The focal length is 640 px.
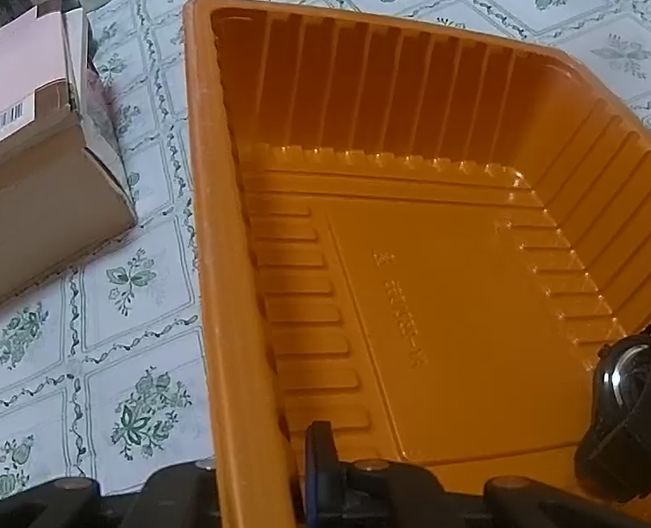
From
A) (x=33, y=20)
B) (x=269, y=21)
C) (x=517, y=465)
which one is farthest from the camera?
(x=33, y=20)

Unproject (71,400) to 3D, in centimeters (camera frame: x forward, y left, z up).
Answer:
(32.7, 14.0, -7.5)

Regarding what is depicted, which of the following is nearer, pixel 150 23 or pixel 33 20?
pixel 33 20

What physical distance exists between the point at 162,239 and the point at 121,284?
0.129 feet

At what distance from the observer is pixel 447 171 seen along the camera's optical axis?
0.317m

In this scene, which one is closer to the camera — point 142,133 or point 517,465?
point 517,465

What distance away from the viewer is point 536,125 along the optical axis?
323mm

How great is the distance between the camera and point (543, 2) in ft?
1.423

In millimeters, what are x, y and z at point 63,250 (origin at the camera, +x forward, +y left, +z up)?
(398, 173, 10)

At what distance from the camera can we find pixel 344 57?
0.285m

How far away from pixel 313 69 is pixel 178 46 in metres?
0.328

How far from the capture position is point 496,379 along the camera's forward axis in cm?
22.2

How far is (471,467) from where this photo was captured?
19.3 cm

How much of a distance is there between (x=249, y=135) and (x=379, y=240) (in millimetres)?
81

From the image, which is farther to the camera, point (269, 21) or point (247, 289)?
point (269, 21)

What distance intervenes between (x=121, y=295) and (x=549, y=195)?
25.0 cm

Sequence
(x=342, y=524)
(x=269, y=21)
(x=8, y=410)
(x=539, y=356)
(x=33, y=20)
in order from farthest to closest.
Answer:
(x=33, y=20) → (x=8, y=410) → (x=269, y=21) → (x=539, y=356) → (x=342, y=524)

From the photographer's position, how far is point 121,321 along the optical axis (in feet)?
1.163

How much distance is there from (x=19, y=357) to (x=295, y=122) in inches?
8.89

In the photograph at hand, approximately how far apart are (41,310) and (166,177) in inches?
5.01

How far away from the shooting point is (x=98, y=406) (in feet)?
1.048

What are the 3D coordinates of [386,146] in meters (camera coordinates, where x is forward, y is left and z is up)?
(0.312, -0.030, 0.058)

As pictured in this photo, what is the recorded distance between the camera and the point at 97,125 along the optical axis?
42.2cm
